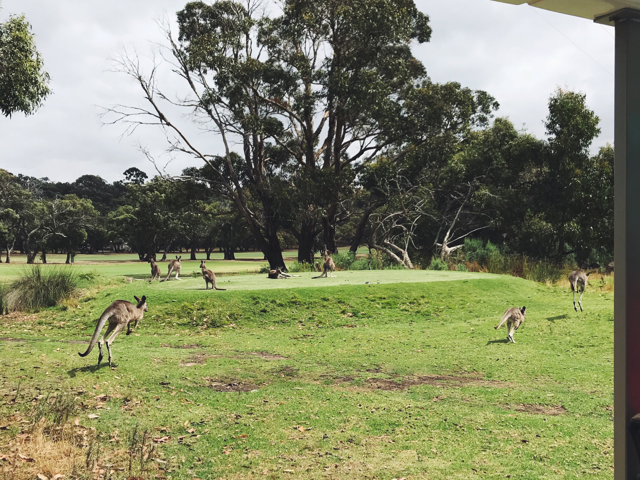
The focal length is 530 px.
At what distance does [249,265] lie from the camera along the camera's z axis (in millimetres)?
40375

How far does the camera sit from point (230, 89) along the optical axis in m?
25.4

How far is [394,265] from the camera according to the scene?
992 inches

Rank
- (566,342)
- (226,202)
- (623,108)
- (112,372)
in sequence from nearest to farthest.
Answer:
(623,108), (112,372), (566,342), (226,202)

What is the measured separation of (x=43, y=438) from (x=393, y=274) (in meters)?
14.1

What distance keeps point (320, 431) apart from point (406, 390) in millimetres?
2020

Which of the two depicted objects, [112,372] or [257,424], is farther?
[112,372]

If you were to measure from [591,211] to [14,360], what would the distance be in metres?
24.5

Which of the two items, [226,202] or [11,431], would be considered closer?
[11,431]

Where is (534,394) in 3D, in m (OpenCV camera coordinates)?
(2.89, 2.08, 7.07)

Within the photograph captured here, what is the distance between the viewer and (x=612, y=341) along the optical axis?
1030 cm

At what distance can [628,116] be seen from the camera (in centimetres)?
328

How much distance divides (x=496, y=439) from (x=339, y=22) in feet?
76.3

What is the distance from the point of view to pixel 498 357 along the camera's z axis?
929 cm

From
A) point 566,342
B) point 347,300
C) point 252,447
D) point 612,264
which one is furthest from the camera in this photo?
point 612,264

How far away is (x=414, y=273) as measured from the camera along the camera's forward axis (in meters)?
18.5

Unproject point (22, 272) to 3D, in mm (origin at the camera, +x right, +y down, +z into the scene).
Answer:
(-12599, 1394, 22219)

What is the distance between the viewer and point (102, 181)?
2343 inches

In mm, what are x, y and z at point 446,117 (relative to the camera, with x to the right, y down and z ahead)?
(6422, -6231, 26766)

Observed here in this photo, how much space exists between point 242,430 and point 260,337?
5720 millimetres

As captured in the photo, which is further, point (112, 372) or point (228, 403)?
point (112, 372)

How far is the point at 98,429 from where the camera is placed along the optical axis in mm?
5688

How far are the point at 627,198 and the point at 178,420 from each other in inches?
201
